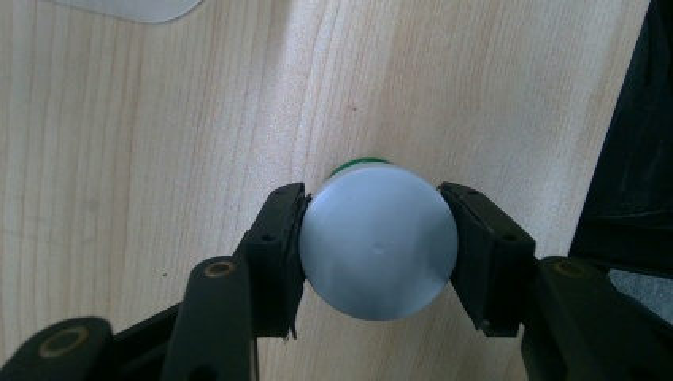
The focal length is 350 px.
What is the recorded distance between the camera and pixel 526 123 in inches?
5.22

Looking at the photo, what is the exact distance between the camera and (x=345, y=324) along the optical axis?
147 mm

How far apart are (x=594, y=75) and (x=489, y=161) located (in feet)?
0.162

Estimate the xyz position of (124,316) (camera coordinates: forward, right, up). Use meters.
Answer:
(0.151, -0.094, -0.056)

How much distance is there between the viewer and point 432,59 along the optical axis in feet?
0.428

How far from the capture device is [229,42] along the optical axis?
13.2 centimetres

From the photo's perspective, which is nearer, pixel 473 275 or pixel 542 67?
pixel 473 275

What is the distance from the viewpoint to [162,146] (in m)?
0.139

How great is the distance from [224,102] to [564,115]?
0.433 feet

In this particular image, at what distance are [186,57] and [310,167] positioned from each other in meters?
0.064

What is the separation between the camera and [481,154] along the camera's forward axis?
135 millimetres

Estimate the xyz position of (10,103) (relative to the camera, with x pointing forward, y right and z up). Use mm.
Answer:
(139, -133, 35)

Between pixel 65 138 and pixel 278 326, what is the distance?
0.129 meters

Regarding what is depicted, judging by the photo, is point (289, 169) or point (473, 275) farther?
point (289, 169)

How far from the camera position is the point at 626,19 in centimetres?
12.6

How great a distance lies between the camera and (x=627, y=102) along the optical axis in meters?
0.217

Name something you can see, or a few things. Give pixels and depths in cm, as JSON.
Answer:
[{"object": "grey lid", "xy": [380, 240], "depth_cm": 7.6}]

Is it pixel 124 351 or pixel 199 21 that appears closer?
pixel 124 351
